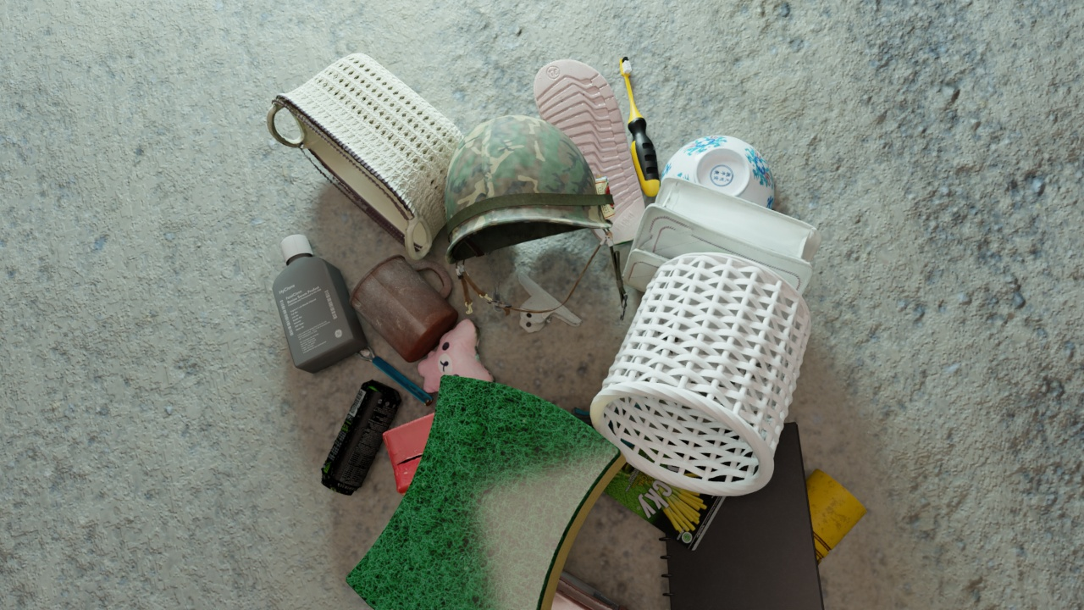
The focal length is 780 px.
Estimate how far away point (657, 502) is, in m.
0.880
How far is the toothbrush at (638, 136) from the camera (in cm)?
99.5
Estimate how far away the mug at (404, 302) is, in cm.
96.5
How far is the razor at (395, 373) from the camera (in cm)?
97.7
